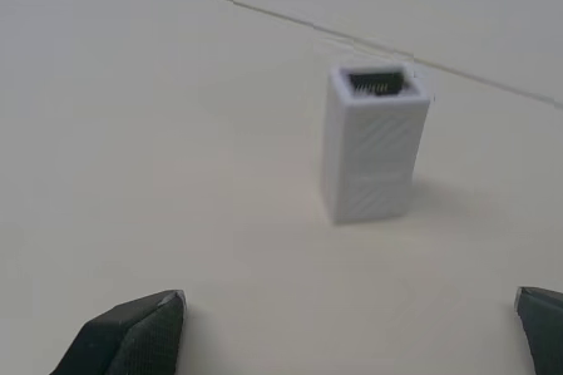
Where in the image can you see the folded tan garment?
There isn't a folded tan garment in this view.

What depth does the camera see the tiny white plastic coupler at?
4.0in.

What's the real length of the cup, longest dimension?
I can't find the cup in this picture.

